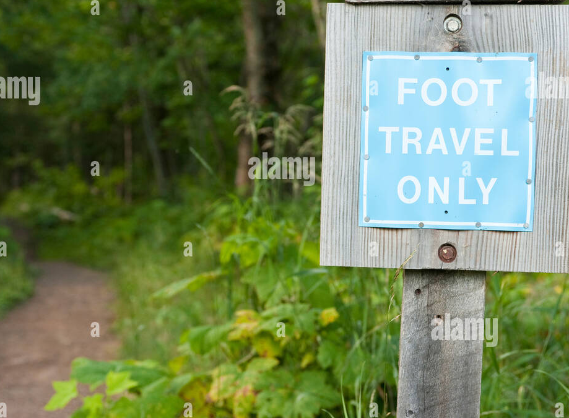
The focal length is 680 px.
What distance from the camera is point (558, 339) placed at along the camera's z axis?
3.29 metres

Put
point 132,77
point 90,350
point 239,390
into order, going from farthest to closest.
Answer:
point 132,77 > point 90,350 > point 239,390

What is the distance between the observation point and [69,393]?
3.01 m

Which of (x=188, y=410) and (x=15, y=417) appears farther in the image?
(x=15, y=417)

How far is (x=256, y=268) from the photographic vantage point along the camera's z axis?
131 inches

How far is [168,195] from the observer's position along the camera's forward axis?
1797 cm

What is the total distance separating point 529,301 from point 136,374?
6.39 ft

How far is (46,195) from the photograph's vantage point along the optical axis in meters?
23.8

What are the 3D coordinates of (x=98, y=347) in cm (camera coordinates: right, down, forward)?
(-187, 139, 685)

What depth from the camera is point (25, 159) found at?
2836cm

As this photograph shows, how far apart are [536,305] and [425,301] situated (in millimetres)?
1590

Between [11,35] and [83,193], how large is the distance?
7723 mm

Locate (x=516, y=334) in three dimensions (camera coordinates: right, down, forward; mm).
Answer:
(1115, 602, 3296)

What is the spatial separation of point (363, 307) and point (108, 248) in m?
12.3

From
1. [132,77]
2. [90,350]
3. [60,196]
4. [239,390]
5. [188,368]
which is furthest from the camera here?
[60,196]

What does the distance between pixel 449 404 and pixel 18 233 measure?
18482 millimetres

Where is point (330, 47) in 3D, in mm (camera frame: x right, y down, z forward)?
(130, -453, 1902)

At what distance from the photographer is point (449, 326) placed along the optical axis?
190 centimetres

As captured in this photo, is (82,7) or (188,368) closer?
(188,368)

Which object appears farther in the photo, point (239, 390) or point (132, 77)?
point (132, 77)

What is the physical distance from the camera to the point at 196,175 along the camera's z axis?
18432 mm

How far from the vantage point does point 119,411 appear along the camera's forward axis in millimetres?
2966

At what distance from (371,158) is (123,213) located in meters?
17.7
